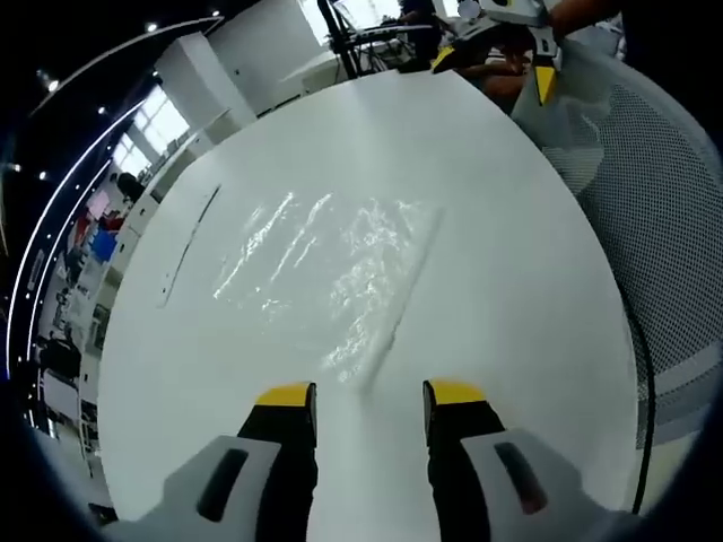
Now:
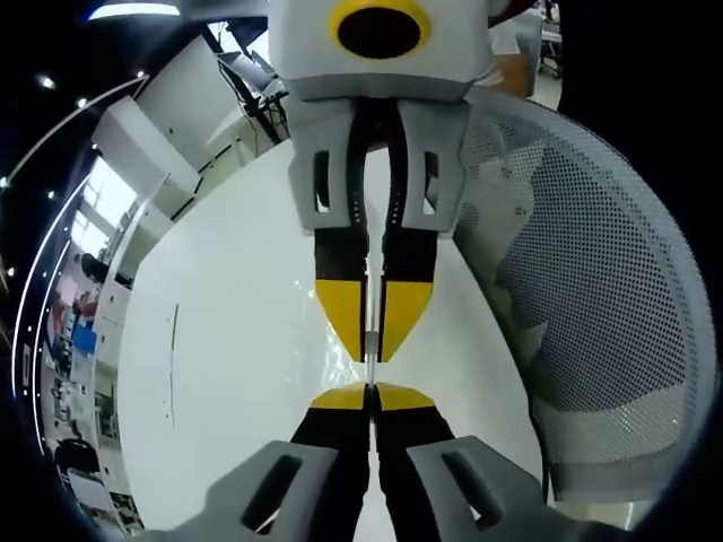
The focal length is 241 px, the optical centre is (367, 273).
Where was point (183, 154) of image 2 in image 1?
[245, 97]
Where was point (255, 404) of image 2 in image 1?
[288, 261]
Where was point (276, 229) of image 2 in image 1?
[357, 121]
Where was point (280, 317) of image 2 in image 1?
[351, 177]
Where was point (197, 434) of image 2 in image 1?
[191, 308]
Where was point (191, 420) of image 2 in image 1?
[191, 293]
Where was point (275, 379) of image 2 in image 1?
[326, 231]
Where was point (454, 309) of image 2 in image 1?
[545, 190]
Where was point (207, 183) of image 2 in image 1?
hidden
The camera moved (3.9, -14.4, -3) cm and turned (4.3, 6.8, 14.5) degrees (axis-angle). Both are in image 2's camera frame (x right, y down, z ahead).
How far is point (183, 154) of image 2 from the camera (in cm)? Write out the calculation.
In image 1: (245, 97)
Lens distortion: too large to triangulate
Estimated depth ~ 288.1 cm
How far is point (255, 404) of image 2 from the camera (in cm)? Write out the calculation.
In image 1: (288, 261)
Lens distortion: too large to triangulate
Estimated depth ~ 25.8 cm
